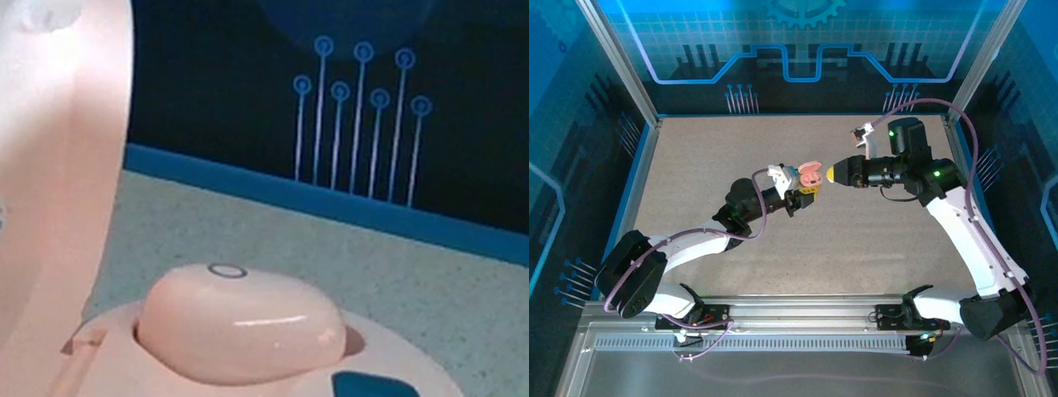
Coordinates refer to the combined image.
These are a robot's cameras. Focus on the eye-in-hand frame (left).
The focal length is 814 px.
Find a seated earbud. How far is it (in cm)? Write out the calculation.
Location: (238, 319)
Edges: (139, 315), (344, 338)
Span in the image = √((344 - 139)² + (338 - 315)²) = 206 px
Physical span ≈ 2.0 cm
Distance from the camera = focal length × physical span / span in the image = 814 × 2.0 / 206 = 7.9 cm
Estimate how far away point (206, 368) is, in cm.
7.4
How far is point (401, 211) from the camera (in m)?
0.72
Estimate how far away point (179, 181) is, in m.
0.80
